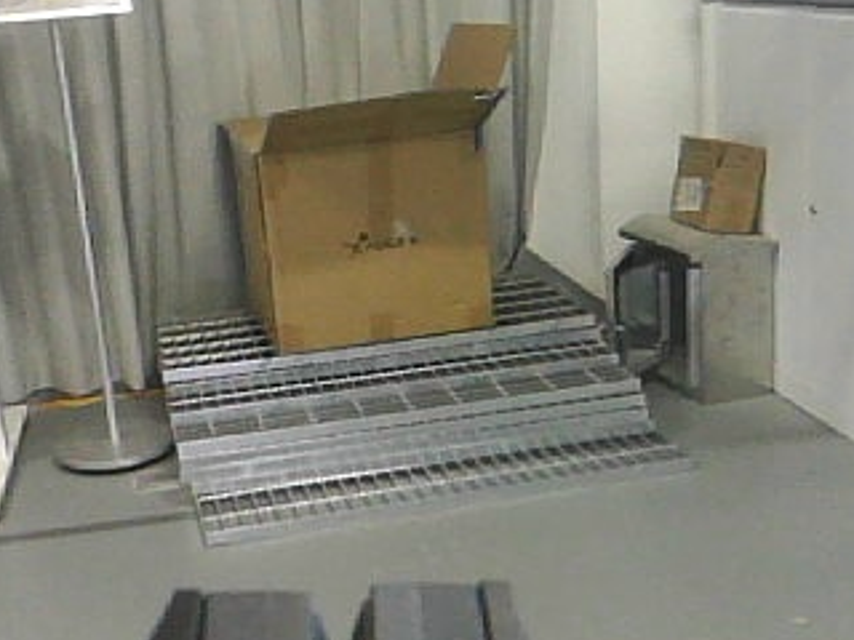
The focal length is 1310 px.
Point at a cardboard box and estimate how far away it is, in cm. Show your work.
Pixel: (721, 174)
Opposite edges: (712, 231), (724, 141)
Apparent size = sqrt((724 - 712)**2 + (231 - 141)**2) = 91 px
Physical size ~ 19.6 cm
Distance from the camera = focal length * physical size / apparent size = 1310 * 19.6 / 91 = 282.2 cm
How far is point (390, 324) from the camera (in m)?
2.830
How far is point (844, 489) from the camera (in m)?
2.444
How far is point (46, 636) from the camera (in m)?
2.162
